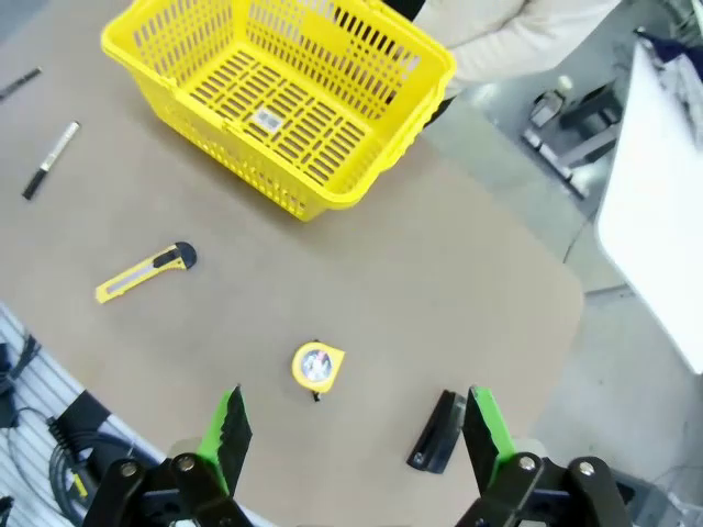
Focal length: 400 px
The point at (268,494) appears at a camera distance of 456 mm.
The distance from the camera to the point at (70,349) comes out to 424 mm.
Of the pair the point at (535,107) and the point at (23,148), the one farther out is the point at (535,107).
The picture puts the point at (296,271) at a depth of 519 mm.
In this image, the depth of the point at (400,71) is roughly 465 mm.
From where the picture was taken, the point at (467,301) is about 575 mm away.
